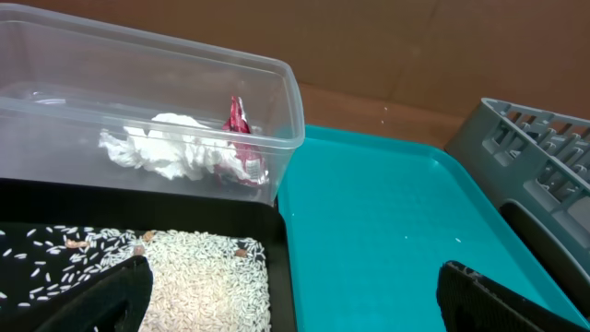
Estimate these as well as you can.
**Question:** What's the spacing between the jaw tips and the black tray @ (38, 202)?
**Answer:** 245 mm

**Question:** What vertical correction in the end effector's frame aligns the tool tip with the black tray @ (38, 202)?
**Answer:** down 56 mm

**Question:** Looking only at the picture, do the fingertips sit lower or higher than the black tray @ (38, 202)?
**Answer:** lower

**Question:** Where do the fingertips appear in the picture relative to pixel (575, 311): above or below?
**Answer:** above

